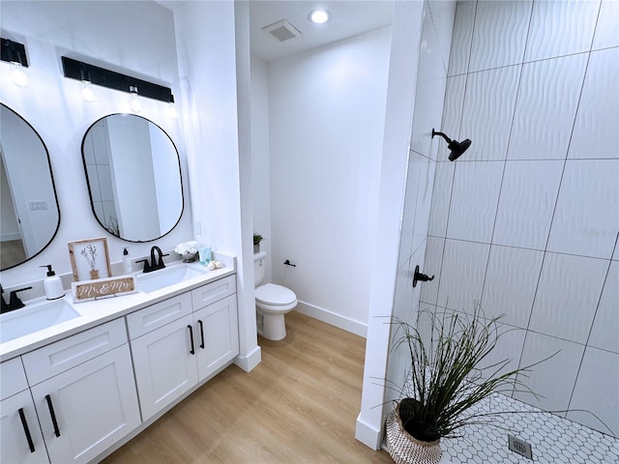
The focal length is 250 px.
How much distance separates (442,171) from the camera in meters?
1.70

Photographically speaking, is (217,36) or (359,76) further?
(359,76)

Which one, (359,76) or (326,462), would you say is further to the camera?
(359,76)

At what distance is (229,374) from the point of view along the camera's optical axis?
194 cm

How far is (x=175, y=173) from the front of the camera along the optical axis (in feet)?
6.48

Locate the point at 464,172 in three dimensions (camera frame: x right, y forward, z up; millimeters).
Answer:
(999, 1615, 383)

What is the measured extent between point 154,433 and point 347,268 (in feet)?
5.89

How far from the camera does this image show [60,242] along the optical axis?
1.46m

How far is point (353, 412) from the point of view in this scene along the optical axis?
163 cm

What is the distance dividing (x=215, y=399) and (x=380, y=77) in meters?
2.65

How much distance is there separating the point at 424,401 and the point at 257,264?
64.7 inches

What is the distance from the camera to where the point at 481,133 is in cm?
154

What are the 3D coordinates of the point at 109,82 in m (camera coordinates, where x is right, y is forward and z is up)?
(-1.24, 1.56, 0.93)

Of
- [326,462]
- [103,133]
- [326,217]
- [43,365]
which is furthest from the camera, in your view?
[326,217]

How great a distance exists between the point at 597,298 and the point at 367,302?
1.45 meters

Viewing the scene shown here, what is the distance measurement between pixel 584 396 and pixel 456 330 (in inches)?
27.6

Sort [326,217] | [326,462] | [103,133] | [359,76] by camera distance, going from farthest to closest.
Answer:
[326,217]
[359,76]
[103,133]
[326,462]

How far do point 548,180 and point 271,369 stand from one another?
2.22m

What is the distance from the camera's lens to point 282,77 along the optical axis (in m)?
2.46

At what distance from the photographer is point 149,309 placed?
54.1 inches

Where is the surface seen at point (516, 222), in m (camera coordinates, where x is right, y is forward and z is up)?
(1.24, 1.50, 0.05)

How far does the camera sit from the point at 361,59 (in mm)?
2035
